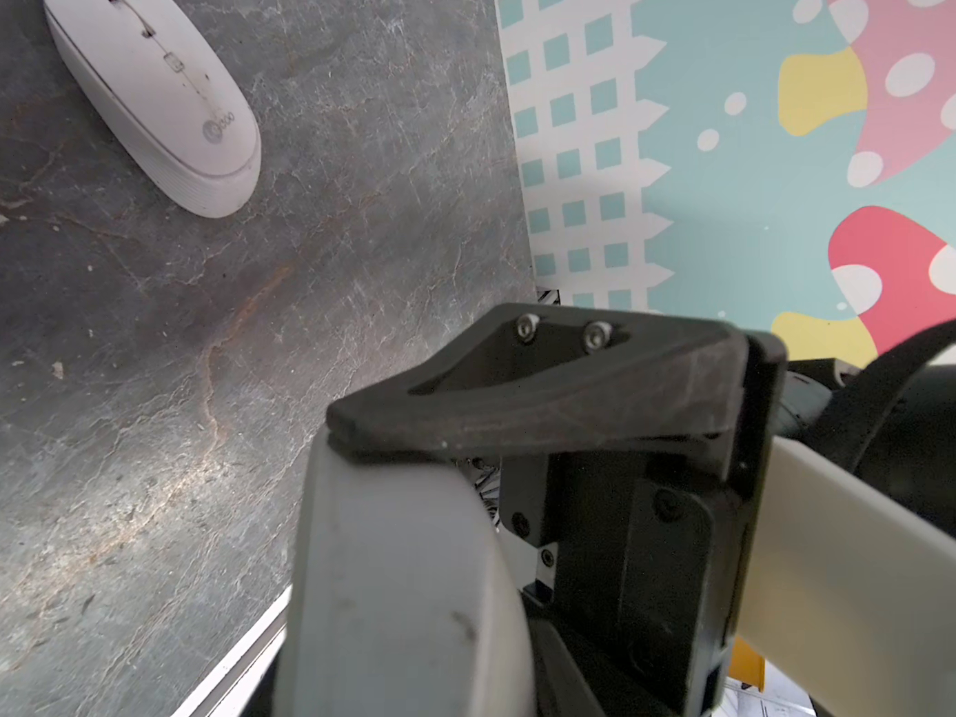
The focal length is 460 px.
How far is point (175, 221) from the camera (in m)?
0.224
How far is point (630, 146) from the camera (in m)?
0.559
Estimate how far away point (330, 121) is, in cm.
30.6
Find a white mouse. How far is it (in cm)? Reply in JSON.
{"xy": [151, 74], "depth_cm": 19.1}
